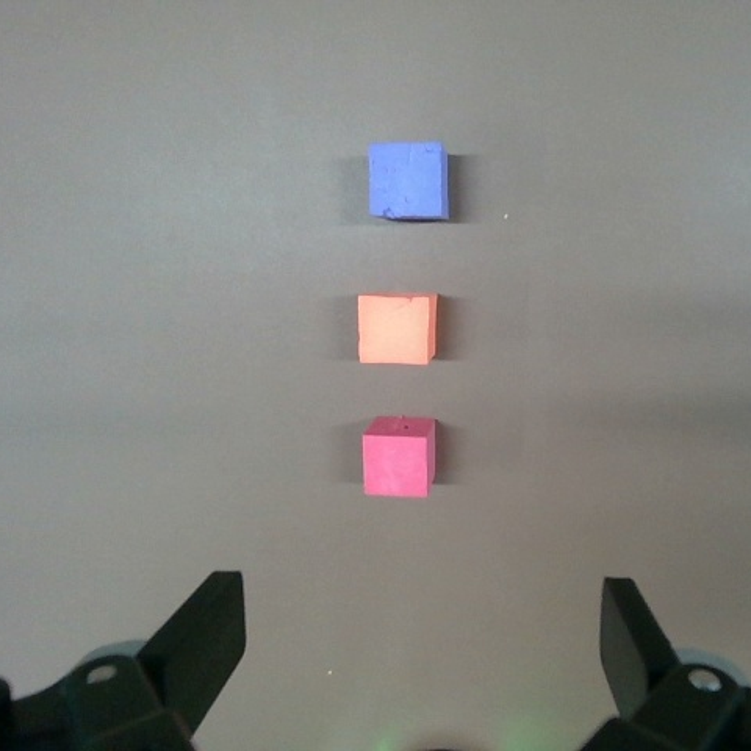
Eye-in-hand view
From the image, the width of the purple-blue cube @ column 409, row 182 is estimated at 3 in.
Seen from the camera, the orange block @ column 396, row 329 lies at a depth of 21 in.
The distance between the camera and the pinkish-red cube @ column 398, row 457 comes out to 22 in.
